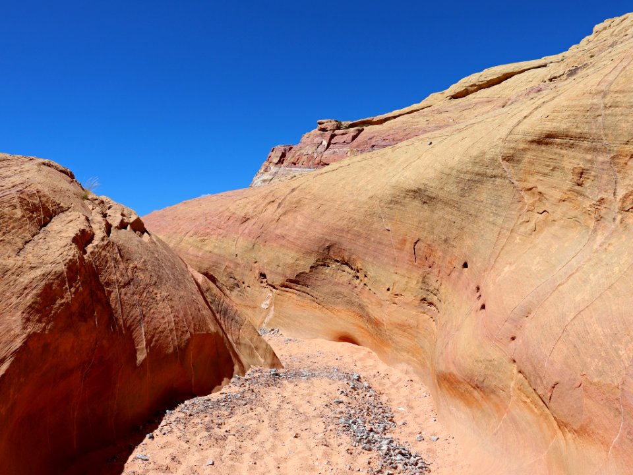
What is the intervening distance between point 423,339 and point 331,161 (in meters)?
7.10

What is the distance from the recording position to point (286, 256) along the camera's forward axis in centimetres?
871

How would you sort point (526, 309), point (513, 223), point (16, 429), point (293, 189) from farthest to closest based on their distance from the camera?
point (293, 189) → point (513, 223) → point (526, 309) → point (16, 429)

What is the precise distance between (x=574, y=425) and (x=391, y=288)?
3592 millimetres

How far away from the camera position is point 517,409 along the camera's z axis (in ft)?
14.3

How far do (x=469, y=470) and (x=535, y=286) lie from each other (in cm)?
180

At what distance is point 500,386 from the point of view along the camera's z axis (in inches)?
180

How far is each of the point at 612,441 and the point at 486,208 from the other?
2.99m

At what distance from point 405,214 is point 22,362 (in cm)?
508

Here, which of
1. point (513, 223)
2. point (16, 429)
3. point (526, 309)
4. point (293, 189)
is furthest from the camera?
point (293, 189)

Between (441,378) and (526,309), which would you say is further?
(441,378)

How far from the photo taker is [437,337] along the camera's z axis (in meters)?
6.02

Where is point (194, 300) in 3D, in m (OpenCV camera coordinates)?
(-1.39, 0.72, 5.52)

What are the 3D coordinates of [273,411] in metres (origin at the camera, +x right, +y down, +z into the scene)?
(-0.45, 1.81, 5.06)

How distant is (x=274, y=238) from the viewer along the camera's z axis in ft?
29.6

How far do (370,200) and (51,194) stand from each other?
452 centimetres

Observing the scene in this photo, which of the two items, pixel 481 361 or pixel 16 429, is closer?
pixel 16 429

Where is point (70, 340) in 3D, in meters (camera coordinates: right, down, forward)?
(-1.95, 0.81, 3.86)

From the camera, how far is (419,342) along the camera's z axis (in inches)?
256

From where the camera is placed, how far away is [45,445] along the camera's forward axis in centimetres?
359

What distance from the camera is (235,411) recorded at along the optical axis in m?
4.90

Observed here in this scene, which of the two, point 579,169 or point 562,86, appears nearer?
point 579,169

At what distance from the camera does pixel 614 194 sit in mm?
4480
